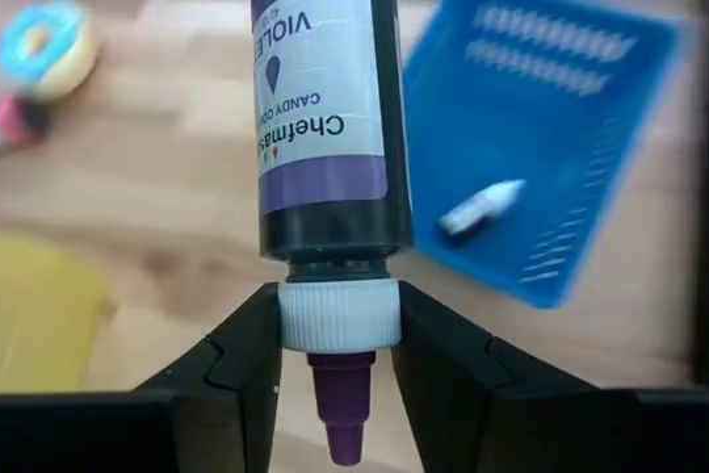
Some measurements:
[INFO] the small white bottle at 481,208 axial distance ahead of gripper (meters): 0.136
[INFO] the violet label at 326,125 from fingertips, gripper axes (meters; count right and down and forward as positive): (-0.005, -0.046, -0.003)
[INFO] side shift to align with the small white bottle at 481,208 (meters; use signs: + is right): +0.090
